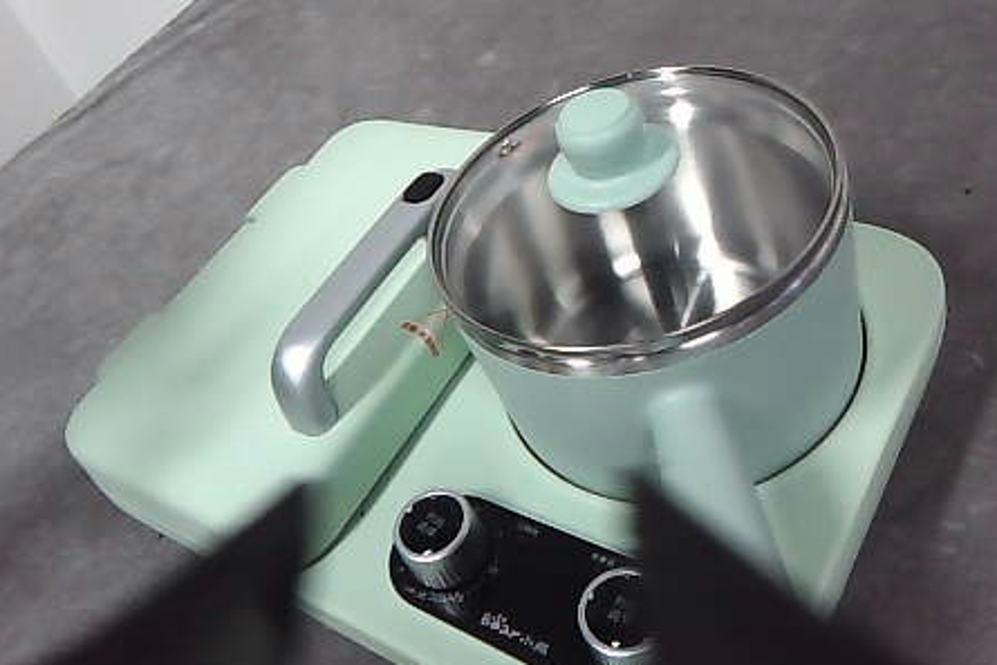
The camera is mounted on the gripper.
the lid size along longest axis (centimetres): 15.2
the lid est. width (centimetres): 10.0
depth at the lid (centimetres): 36.2
